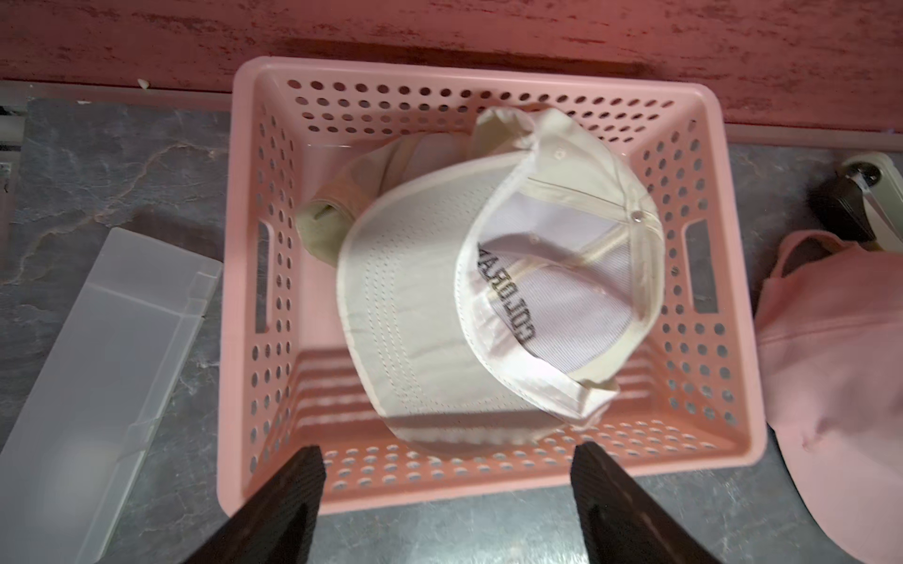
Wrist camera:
Query: Given the gripper's current pointing direction, how far ahead of the fingertips is the cream cap seen at (439,317)? Give it in centimeters. Just the number.
Result: 11.8
Query: Where does the cream cap seen at (439,317) sit laterally compared with the fingertips? Give it in centimeters. Just the number. Count left as positive.
Result: +0.5
Query: how do i move the hand so it points straight at the pink basket seen at (488,488), left/right and up/down
Give it in centimeters. Just the number. Positive means left and down.
Result: [-2.4, +9.8]
Query: Give me the side offset to the translucent plastic box seen at (97,366), measured from the fingertips. Give it in centimeters. Just the number. Positive means left.
Result: +24.1
Query: Along the approach direction, how far must the gripper still advance to reach the pink basket seen at (488,488)? Give it in centimeters. Just the number.
Result: 5.2
Query: What's the approach distance from the fingertips to the translucent plastic box seen at (97,366)? Give it in centimeters. Just the number.
Result: 10.7
